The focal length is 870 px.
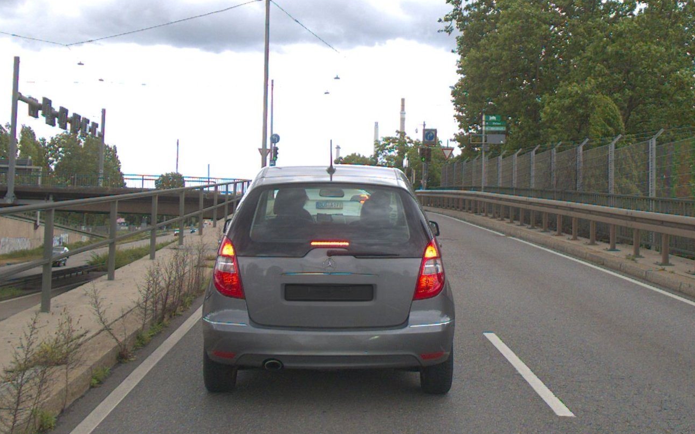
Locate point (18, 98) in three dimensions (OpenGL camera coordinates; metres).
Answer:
(-20.64, 7.08, -54.72)

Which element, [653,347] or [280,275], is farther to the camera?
[653,347]

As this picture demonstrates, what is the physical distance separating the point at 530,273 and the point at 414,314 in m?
8.45

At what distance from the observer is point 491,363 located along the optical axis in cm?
726

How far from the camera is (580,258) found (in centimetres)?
1633

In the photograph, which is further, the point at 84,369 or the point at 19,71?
the point at 19,71

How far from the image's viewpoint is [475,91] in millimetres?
41379

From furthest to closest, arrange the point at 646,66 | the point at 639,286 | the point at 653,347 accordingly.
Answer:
the point at 646,66, the point at 639,286, the point at 653,347

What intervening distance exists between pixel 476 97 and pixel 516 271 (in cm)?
2840

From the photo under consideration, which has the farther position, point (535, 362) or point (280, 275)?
point (535, 362)

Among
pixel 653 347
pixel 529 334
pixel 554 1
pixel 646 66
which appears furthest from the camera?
pixel 554 1

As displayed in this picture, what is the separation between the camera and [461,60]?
142 ft

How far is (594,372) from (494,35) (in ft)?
105

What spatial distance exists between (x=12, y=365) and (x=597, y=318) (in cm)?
608

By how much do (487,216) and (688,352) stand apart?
22.2m

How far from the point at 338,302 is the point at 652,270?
887 cm

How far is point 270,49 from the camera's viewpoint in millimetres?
50711

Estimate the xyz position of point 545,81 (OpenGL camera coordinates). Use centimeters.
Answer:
(855, 561, -3727)

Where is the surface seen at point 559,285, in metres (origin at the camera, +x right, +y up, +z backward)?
(3.02, -0.93, -12.39)

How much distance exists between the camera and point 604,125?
26475 millimetres

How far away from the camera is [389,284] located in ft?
18.7

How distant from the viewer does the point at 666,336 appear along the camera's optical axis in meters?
8.55

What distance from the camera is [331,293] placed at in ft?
19.1
